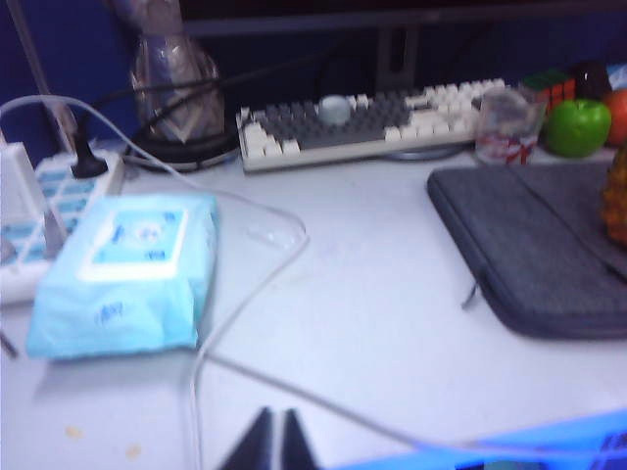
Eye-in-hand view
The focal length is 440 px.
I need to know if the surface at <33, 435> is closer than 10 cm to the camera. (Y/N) N.
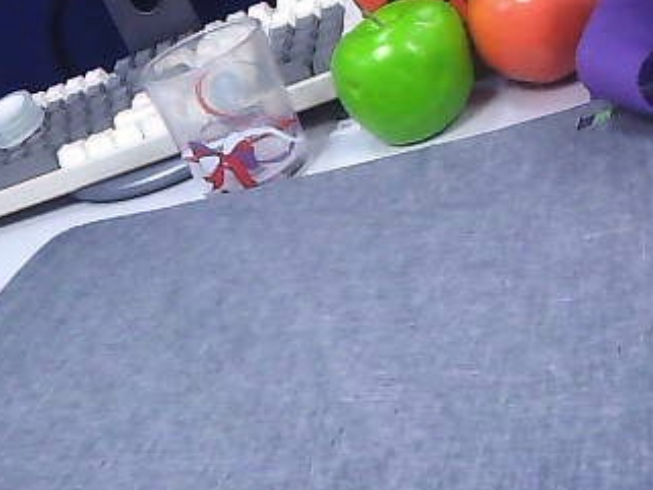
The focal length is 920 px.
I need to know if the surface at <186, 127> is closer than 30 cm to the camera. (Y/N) N.
